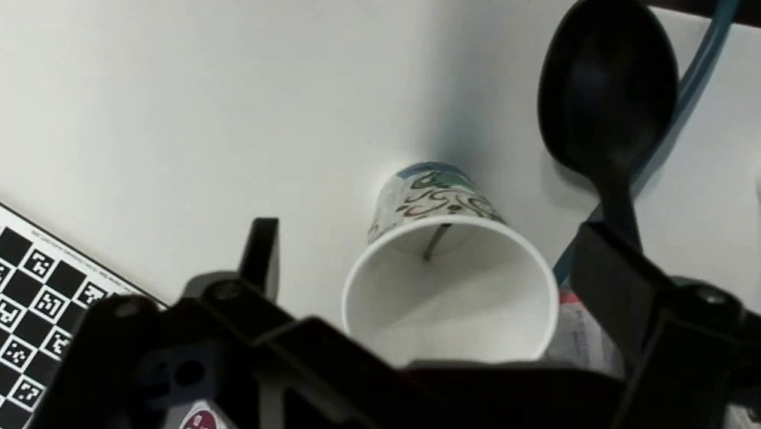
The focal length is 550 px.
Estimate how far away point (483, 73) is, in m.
0.303
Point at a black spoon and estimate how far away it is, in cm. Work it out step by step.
Pixel: (610, 72)
Edges: (538, 98), (667, 130)
Span in pixels = √((667 - 538)² + (130 - 98)²) = 133 px
True span ≈ 6.6 cm
Distance from the camera = focal length · true span / span in pixels = 550 · 6.6 / 133 = 27.3 cm
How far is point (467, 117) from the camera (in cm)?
31.3
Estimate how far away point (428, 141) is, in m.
0.320
